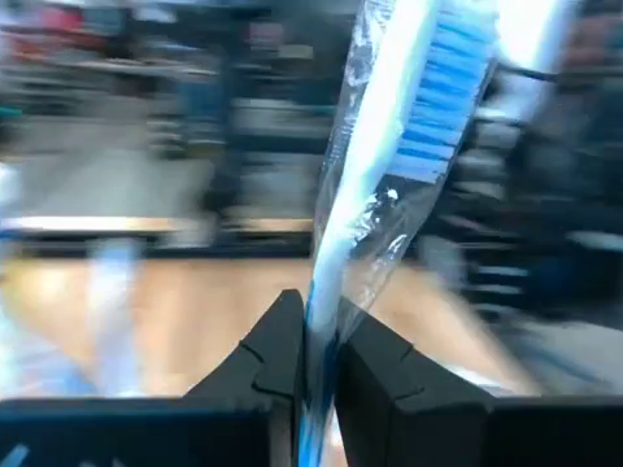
(1) Is the camera more than 3 cm away from the surface at <217, 388>?
Solution: Yes.
(2) How far from the camera would you say the surface at <244, 217> is?
Solution: 77.2 cm.
(3) Which has the lower depth value, the surface at <92, 295> or the surface at <136, 112>?
Solution: The surface at <92, 295>.
(4) In this picture, how far from the camera is the surface at <374, 379>?
Solution: 6.6 cm.
(5) Need depth of the surface at <72, 314> from the camera.
Solution: 53.2 cm.
(6) What's the camera depth reading for the surface at <53, 284>?
Solution: 58.9 cm.
